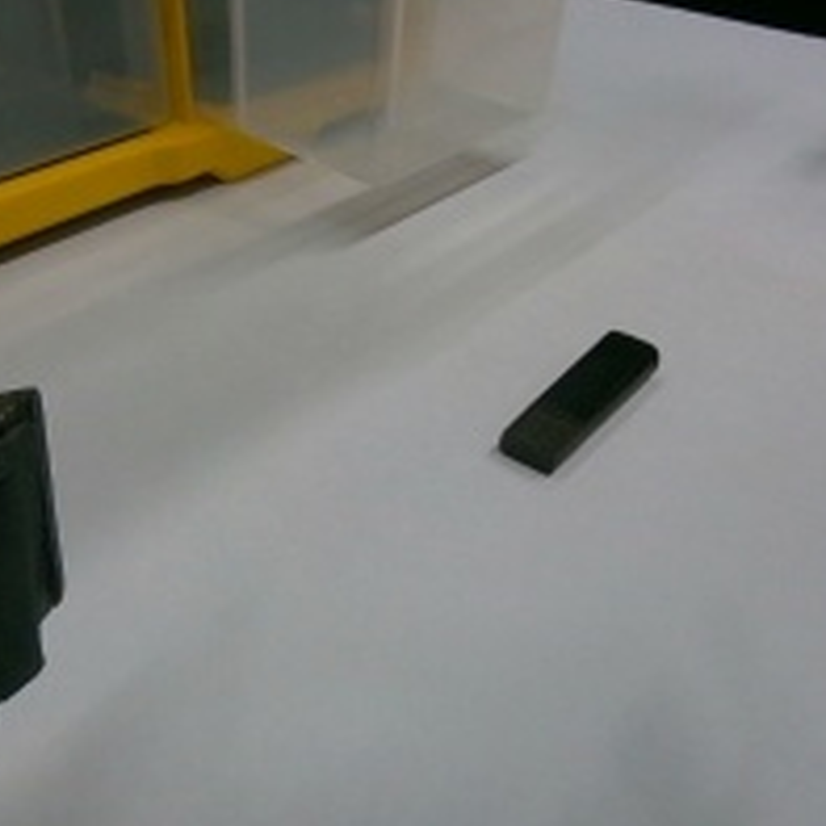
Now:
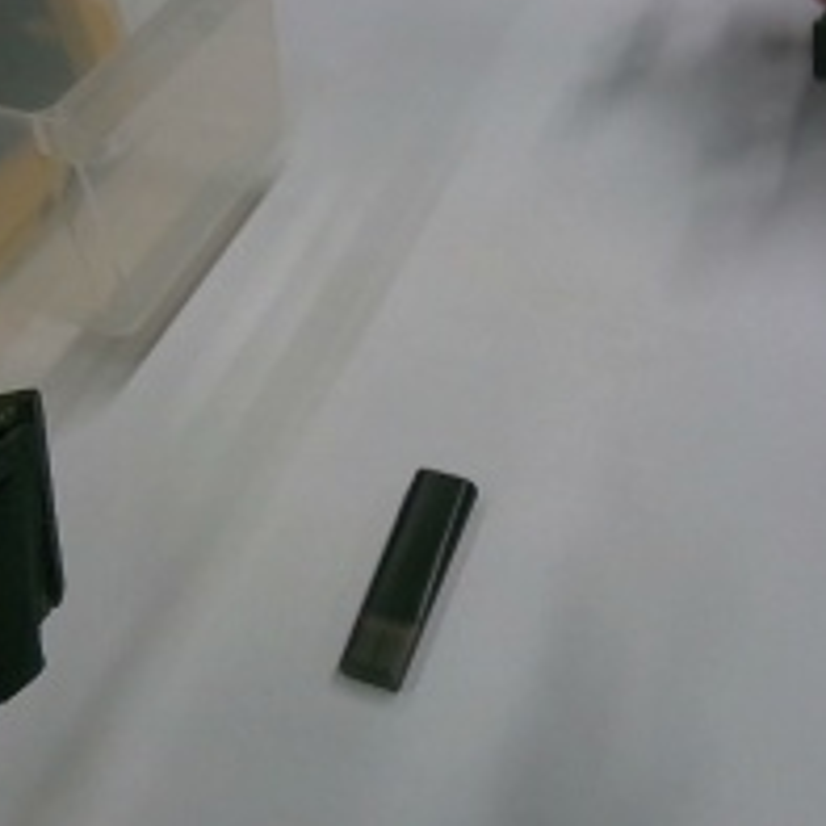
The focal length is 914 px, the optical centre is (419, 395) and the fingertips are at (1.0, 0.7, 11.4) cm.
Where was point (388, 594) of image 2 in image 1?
[561, 398]
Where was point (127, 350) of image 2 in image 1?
[363, 224]
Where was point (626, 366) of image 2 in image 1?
[816, 325]
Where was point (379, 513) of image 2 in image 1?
[563, 355]
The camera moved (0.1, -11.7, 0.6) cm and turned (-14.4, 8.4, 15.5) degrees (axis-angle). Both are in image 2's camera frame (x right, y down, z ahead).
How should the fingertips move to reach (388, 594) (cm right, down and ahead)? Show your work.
In image 1: (561, 398)
Lens distortion: small
Without the rotation = (561, 398) rotated by (14.4, -8.4, -15.5) degrees = (393, 146)
Parallax in y = 146 - 594 = -448 px
Pixels from centre = 146 - 395 = -249 px
Depth = (focal length · move down - pixels from centre · move ahead) / parallax = (914 · (-11.7) - (-249) · 0.6) / (-448) = (-10693.8 - (-149.4)) / (-448) = -10544.4 / (-448) = 23.5 cm
Right of the camera = (x - centre x) · depth / focal length = (388 - 419) · 23.5 / 914 = -0.8 cm
Down from the camera = (y - centre y) · depth / focal length = (594 - 395) · 23.5 / 914 = 5.1 cm
Offset = (right, down, depth) - fingertips = (-0.8, 5.1, 23.5) - (1.0, 0.7, 11.4) = (-1.8, 4.4, 12.1) cm
Would the fingertips close on that exact spot? no
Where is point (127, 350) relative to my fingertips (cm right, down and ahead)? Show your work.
In image 1: (363, 224)
Lens distortion: small
Without the rotation = (363, 224) rotated by (14.4, -8.4, -15.5) degrees = (135, 8)
Parallax in y = 8 - 350 = -342 px
Pixels from centre = 8 - 395 = -387 px
Depth = (focal length · move down - pixels from centre · move ahead) / parallax = (914 · (-11.7) - (-387) · 0.6) / (-342) = (-10693.8 - (-232.2)) / (-342) = -10461.6 / (-342) = 30.6 cm
Right of the camera = (x - centre x) · depth / focal length = (127 - 419) · 30.6 / 914 = -9.8 cm
Down from the camera = (y - centre y) · depth / focal length = (350 - 395) · 30.6 / 914 = -1.5 cm
Offset = (right, down, depth) - fingertips = (-9.8, -1.5, 30.6) - (1.0, 0.7, 11.4) = (-10.8, -2.2, 19.2) cm
Would the fingertips close on that exact spot? no
